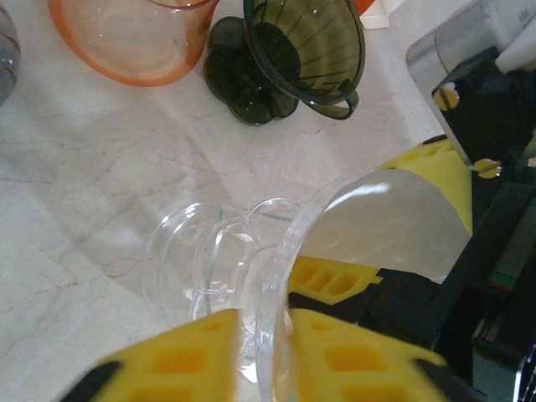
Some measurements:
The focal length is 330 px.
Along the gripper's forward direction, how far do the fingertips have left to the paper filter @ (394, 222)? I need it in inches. 2.4 inches
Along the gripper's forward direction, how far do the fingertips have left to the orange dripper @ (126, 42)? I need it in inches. 7.8 inches
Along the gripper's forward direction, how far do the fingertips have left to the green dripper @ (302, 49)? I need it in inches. 9.3 inches
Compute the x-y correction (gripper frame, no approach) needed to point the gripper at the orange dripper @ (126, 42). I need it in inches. 4.0 inches to the left; 2.9 inches up
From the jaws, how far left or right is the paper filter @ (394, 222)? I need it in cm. 5.9 centimeters to the right
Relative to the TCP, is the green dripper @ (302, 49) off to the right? Yes
